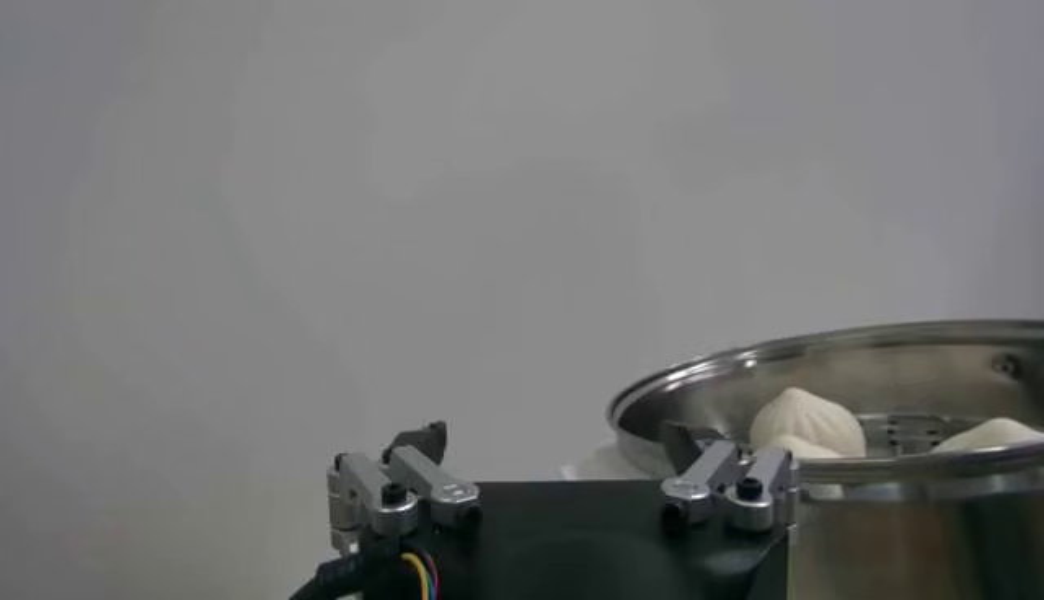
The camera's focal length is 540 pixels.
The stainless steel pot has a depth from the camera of 19.9cm.
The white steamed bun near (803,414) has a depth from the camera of 37.3cm.
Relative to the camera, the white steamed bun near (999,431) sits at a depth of 25.8cm.
